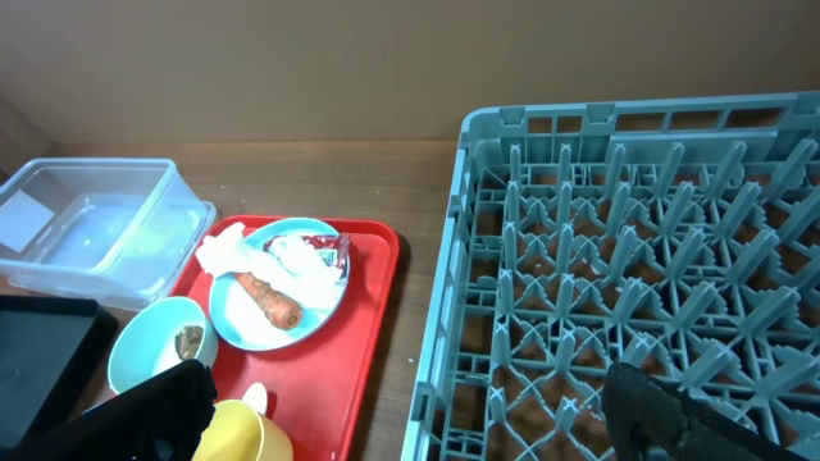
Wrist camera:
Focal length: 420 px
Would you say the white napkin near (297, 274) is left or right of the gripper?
left
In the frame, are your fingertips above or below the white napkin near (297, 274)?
below
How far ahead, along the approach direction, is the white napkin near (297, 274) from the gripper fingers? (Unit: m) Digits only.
0.367
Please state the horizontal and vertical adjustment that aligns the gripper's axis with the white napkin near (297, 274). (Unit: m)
0.135 left and 0.190 down
